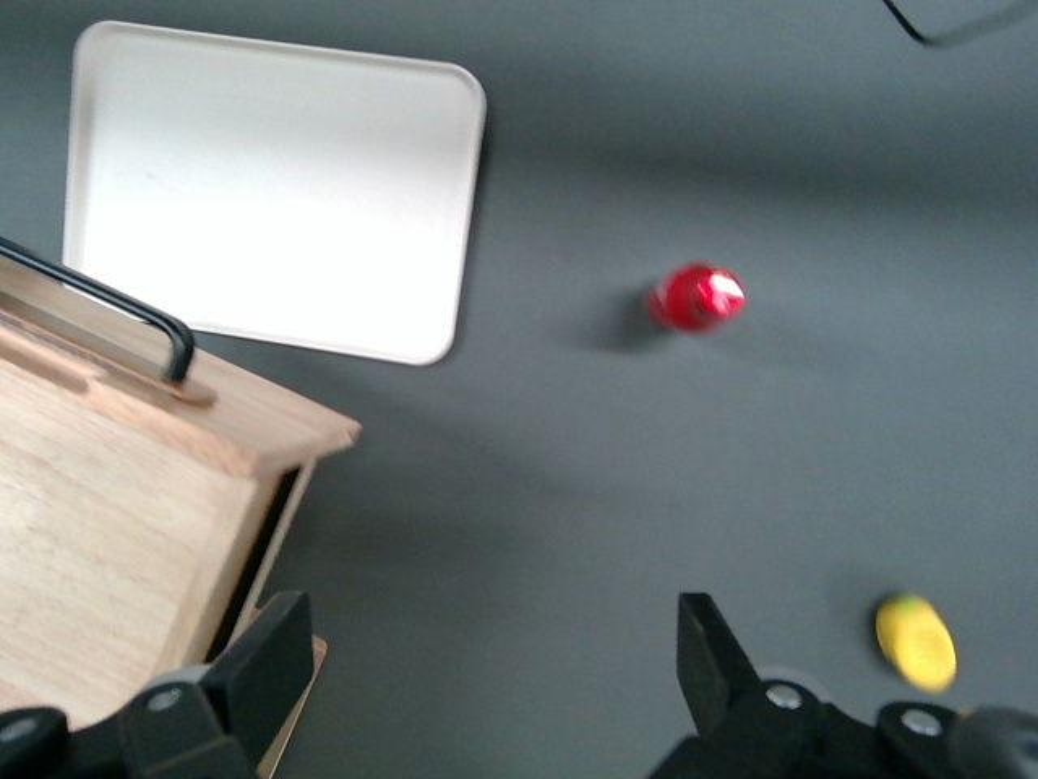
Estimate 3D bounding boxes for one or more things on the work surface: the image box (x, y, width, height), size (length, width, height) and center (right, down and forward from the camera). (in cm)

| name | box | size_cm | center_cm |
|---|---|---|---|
| red ball | [646, 263, 100, 68] | [4.3, 4.2, 19.3] | [12.2, -6.7, 48.2] |

